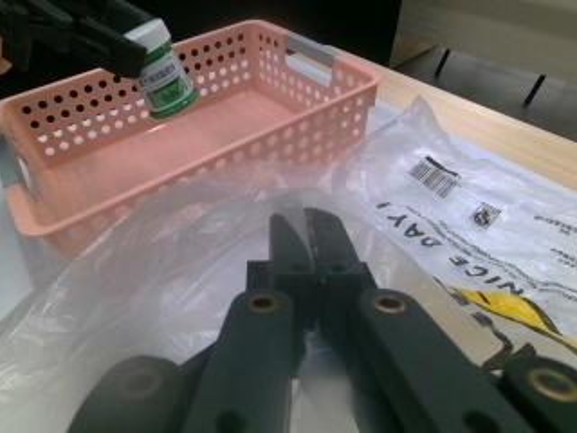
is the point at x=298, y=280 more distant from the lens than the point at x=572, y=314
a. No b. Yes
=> a
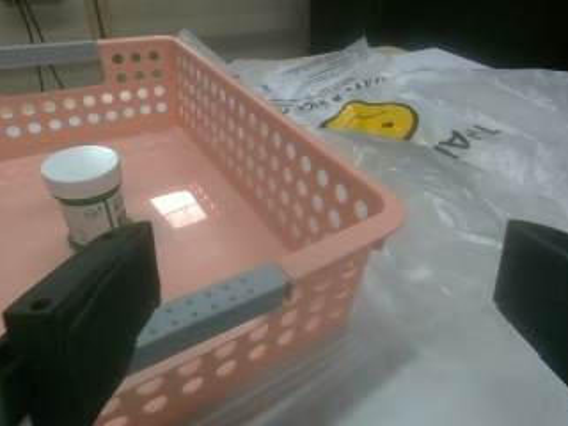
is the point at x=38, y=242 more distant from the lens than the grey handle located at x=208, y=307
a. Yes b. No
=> a
